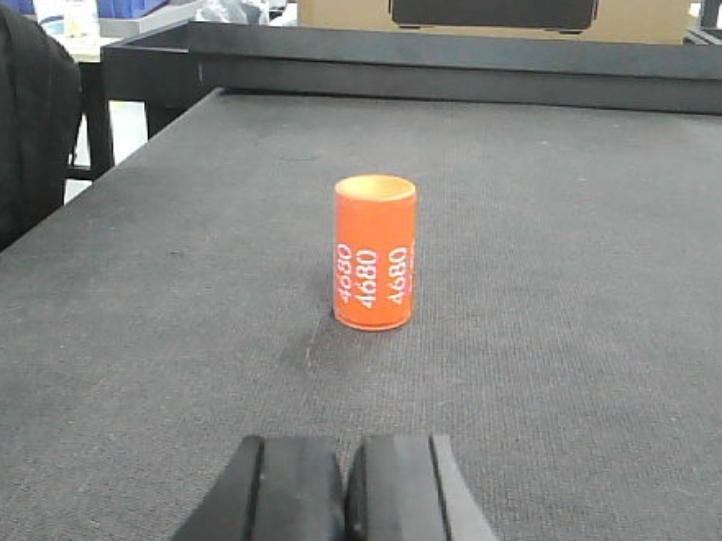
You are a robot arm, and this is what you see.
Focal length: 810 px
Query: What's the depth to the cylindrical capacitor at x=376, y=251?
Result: 436 mm
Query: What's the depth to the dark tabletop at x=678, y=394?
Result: 419 mm
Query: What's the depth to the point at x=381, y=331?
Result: 461 mm
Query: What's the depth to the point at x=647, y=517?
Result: 333 mm
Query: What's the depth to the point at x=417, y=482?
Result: 99 mm
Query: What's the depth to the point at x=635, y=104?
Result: 996 mm
